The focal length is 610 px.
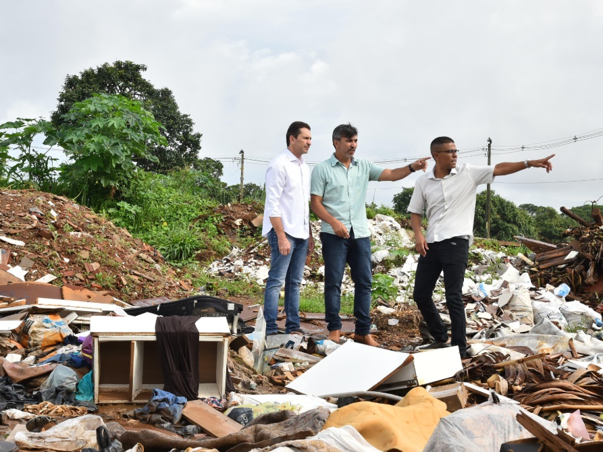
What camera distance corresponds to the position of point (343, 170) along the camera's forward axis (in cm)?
552

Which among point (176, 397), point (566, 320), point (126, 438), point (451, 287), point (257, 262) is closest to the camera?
point (126, 438)

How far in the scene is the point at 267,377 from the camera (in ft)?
15.5

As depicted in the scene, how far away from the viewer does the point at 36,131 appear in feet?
40.5

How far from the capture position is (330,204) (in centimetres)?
548

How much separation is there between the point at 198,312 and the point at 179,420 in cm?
210

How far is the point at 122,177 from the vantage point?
12686mm

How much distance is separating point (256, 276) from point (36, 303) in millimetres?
5963

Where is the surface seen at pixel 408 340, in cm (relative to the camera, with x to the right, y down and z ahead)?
(114, 121, 648)

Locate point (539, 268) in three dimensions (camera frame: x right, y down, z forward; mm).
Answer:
(3644, 656, 9385)

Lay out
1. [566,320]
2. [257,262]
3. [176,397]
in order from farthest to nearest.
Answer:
[257,262], [566,320], [176,397]

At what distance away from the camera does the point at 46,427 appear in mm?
3365

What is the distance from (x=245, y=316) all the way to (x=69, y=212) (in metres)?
4.75

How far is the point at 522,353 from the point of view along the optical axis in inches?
193

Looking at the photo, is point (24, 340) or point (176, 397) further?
point (24, 340)

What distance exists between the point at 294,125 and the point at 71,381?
2814 mm

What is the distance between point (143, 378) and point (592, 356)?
3.50 metres

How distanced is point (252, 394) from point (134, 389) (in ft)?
2.54

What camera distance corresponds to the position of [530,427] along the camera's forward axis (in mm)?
2316

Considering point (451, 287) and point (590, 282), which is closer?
point (451, 287)

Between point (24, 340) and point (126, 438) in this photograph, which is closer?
point (126, 438)

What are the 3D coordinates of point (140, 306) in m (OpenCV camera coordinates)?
(-1.78, 0.89, 6.76)

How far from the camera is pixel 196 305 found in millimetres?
5759
